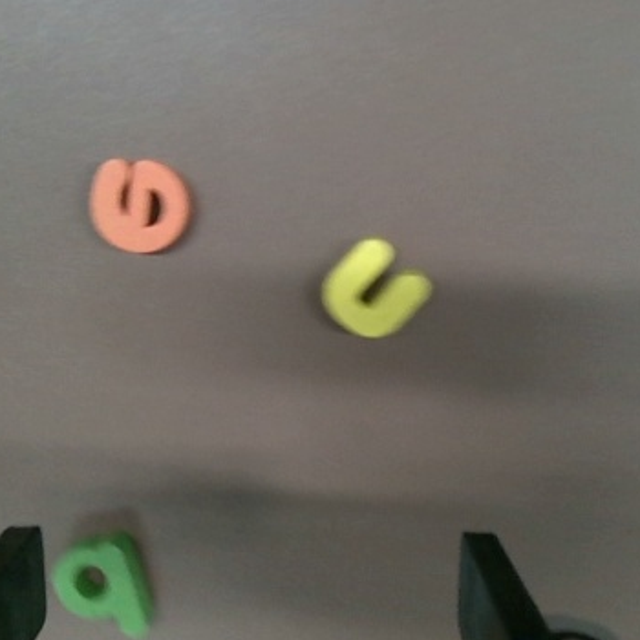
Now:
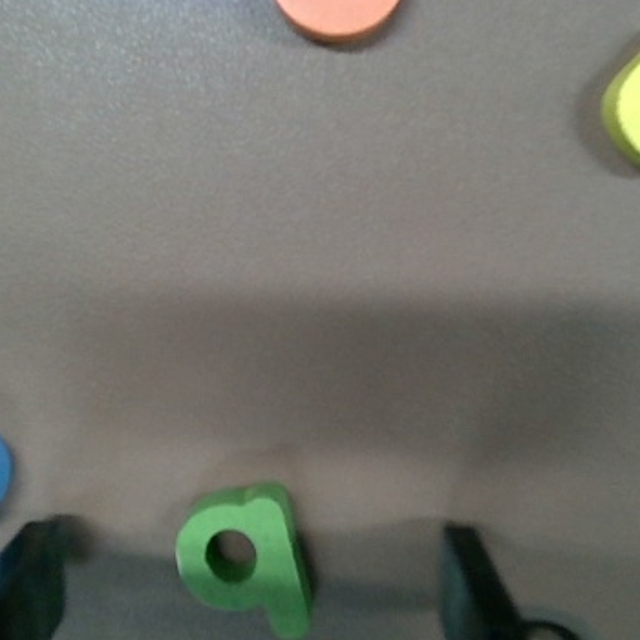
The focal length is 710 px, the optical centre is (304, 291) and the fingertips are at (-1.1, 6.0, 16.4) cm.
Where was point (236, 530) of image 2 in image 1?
[94, 567]
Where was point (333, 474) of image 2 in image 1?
[162, 525]
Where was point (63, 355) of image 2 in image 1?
out of view
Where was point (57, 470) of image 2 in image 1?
out of view
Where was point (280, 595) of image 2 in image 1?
[125, 608]
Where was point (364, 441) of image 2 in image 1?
[181, 504]
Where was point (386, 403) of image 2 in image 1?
[192, 477]
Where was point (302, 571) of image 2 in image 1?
[142, 590]
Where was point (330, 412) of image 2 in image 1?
[156, 485]
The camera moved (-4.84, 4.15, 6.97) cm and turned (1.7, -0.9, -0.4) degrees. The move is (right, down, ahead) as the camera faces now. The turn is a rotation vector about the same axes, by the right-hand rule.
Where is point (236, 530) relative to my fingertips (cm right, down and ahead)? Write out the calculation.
In image 1: (94, 567)
Lens distortion: small
With the camera's turn undone = (94, 567) rotated by (-1.7, 0.9, 0.4) degrees = (102, 589)
Parallax in x = 102 − 236 = -134 px
Pixels from centre = 102 − 304 = -202 px
Depth = (focal length × move right − pixels from centre × move ahead) ÷ parallax = (710 × (-4.84) − (-202) × 6.97) ÷ (-134) = (-3436.4 − (-1407.94)) ÷ (-134) = -2028.46 ÷ (-134) = 15.1 cm
Right of the camera = (x − centre x) × depth ÷ focal length = (236 − 304) × 15.1 ÷ 710 = -1.4 cm
Down from the camera = (y − centre y) × depth ÷ focal length = (530 − 291) × 15.1 ÷ 710 = 5.1 cm
From the fingertips = (right, down, depth) − fingertips = (-1.4, 5.1, 15.1) − (-1.1, 6.0, 16.4) = (-0.3, -0.9, -1.3) cm
Is that point where the fingertips would close? maybe
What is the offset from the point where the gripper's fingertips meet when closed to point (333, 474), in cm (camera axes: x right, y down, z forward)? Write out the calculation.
In image 1: (162, 525)
Lens distortion: small
With the camera's turn undone = (162, 525) rotated by (-1.7, 0.9, 0.4) degrees = (170, 547)
Parallax in x = 170 − 333 = -163 px
Pixels from centre = 170 − 304 = -134 px
Depth = (focal length × move right − pixels from centre × move ahead) ÷ parallax = (710 × (-4.84) − (-134) × 6.97) ÷ (-163) = (-3436.4 − (-933.98)) ÷ (-163) = -2502.42 ÷ (-163) = 15.4 cm
Right of the camera = (x − centre x) × depth ÷ focal length = (333 − 304) × 15.4 ÷ 710 = 0.6 cm
Down from the camera = (y − centre y) × depth ÷ focal length = (474 − 291) × 15.4 ÷ 710 = 4.0 cm
From the fingertips = (right, down, depth) − fingertips = (0.6, 4.0, 15.4) − (-1.1, 6.0, 16.4) = (1.7, -2.0, -1.0) cm
Is that point where the fingertips would close? no
